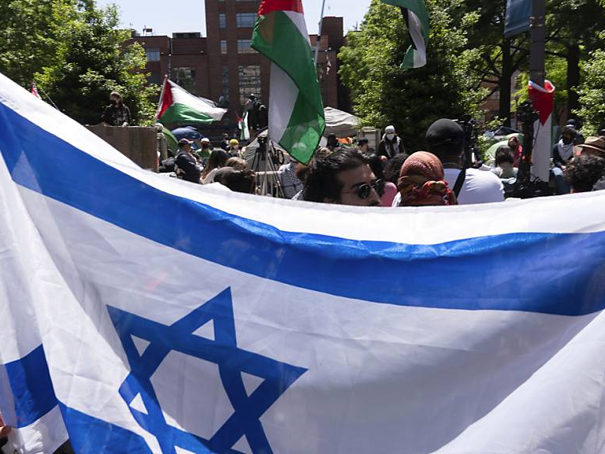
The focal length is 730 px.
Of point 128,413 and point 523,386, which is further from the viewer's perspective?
point 128,413

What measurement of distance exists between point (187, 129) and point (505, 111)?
1827 centimetres

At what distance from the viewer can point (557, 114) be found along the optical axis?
42.1 m

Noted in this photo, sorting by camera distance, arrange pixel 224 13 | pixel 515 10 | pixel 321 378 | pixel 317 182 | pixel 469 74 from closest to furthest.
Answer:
1. pixel 321 378
2. pixel 317 182
3. pixel 515 10
4. pixel 469 74
5. pixel 224 13

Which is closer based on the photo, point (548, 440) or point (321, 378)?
point (548, 440)

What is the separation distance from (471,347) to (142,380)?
103 cm

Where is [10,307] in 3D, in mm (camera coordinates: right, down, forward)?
(-971, 266, 2430)

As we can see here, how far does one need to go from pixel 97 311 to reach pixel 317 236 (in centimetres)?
78

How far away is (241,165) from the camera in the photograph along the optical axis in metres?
6.22

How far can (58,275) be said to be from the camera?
2.48 m

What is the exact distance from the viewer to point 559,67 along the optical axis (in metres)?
51.5

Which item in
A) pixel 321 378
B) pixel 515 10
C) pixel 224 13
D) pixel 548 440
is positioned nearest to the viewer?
pixel 548 440

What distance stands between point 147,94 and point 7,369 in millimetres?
24728

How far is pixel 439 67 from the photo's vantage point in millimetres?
17315

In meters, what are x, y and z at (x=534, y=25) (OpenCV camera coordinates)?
(2.97, -2.58, 9.38)

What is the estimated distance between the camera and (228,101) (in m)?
76.4

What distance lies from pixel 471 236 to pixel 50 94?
24903mm

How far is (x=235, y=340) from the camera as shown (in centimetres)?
227

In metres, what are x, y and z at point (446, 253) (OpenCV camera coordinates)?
(0.42, 0.08, 2.15)

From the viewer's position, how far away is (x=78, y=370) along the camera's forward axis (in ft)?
7.59

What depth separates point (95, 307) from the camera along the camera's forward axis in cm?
245

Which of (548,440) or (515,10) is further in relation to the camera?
(515,10)

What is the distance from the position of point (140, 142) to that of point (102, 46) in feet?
50.8
